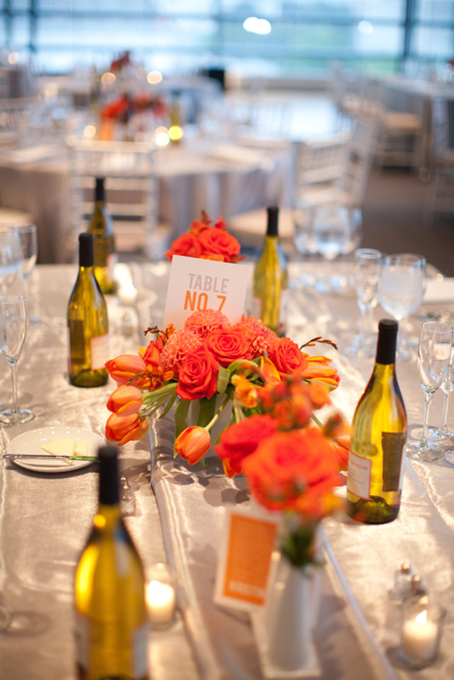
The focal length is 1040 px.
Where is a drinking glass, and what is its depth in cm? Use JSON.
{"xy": [366, 298], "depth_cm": 211.6}
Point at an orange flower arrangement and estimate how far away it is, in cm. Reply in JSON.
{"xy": [216, 375], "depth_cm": 148.8}
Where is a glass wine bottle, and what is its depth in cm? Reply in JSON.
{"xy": [379, 440], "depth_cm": 148.5}
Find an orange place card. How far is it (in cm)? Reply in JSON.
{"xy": [246, 558], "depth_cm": 120.0}
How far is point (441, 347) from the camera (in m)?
1.60
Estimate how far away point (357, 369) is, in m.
2.04
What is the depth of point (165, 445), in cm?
162.7
